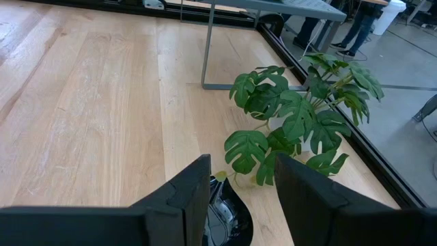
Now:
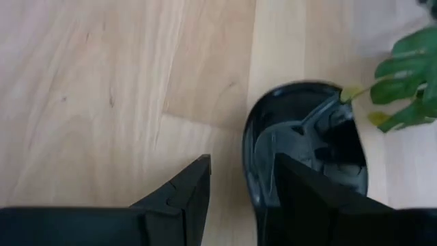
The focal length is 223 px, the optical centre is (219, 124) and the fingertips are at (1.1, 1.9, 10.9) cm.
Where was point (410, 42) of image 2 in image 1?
[230, 142]
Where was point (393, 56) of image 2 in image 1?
[227, 151]
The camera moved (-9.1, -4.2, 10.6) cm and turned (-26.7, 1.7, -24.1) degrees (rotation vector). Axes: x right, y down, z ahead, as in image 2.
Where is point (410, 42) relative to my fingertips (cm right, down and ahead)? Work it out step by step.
Same point in image 1: (230, 142)
Lens distortion: small
Without the rotation = (230, 142) rotated by (26.7, -1.7, 24.1) degrees = (238, 39)
Parallax in x = 238 - 410 = -172 px
Pixels from centre = 238 - 219 = 19 px
Depth = (focal length · move right - pixels from centre · move ahead) / parallax = (223 · (-9.1) - 19 · 10.6) / (-172) = (-2029.3 - 201.4) / (-172) = -2230.7 / (-172) = 13.0 cm
Right of the camera ≈ 11.3 cm
Down from the camera ≈ -4.9 cm
Offset = (right, down, depth) - fingertips = (11.3, -4.9, 13.0) - (1.1, 1.9, 10.9) = (10.2, -6.8, 2.1) cm
Would closing now pinch that exact spot? no
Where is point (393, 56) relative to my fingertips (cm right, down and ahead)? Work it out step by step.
Same point in image 1: (227, 151)
Lens distortion: small
Without the rotation = (227, 151) rotated by (26.7, -1.7, 24.1) degrees = (231, 47)
Parallax in x = 231 - 393 = -162 px
Pixels from centre = 231 - 219 = 12 px
Depth = (focal length · move right - pixels from centre · move ahead) / parallax = (223 · (-9.1) - 12 · 10.6) / (-162) = (-2029.3 - 127.2) / (-162) = -2156.5 / (-162) = 13.3 cm
Right of the camera = (x - centre x) · depth / focal length = (393 - 219) · 13.3 / 223 = 10.4 cm
Down from the camera = (y - centre y) · depth / focal length = (56 - 124) · 13.3 / 223 = -4.1 cm
Offset = (right, down, depth) - fingertips = (10.4, -4.1, 13.3) - (1.1, 1.9, 10.9) = (9.3, -6.0, 2.4) cm
Would closing now pinch that exact spot? no
